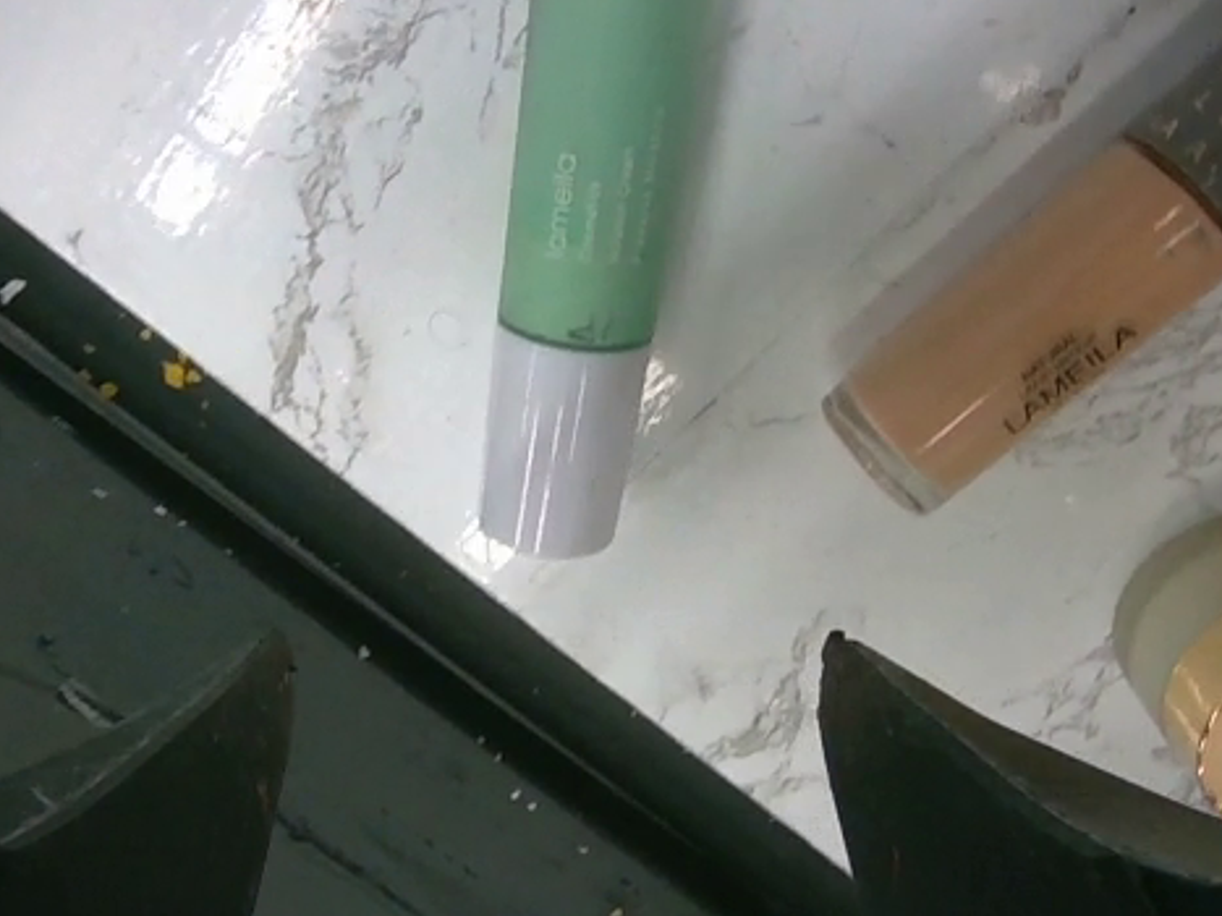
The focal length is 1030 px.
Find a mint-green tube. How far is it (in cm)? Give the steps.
Pixel: (600, 153)
Opposite edges: (508, 223), (664, 241)
Apparent span = sqrt((664 - 508)^2 + (241 - 223)^2) = 157 px
True span ≈ 2.8 cm
Depth = focal length * true span / apparent span = 1030 * 2.8 / 157 = 18.4 cm
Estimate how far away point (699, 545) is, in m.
0.24
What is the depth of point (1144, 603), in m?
0.22
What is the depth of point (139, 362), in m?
0.24
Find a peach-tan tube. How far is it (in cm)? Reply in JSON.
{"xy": [1045, 286], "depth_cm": 18.0}
